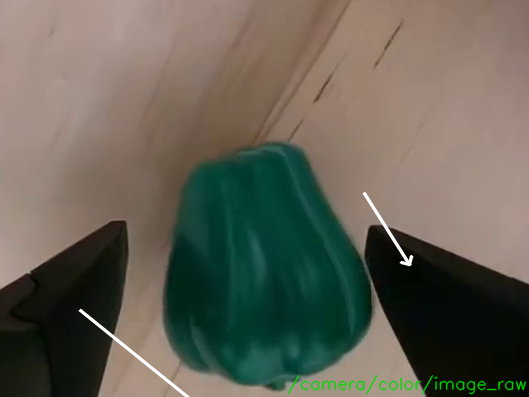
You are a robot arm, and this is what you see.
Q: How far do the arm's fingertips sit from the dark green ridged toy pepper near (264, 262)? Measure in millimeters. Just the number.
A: 15
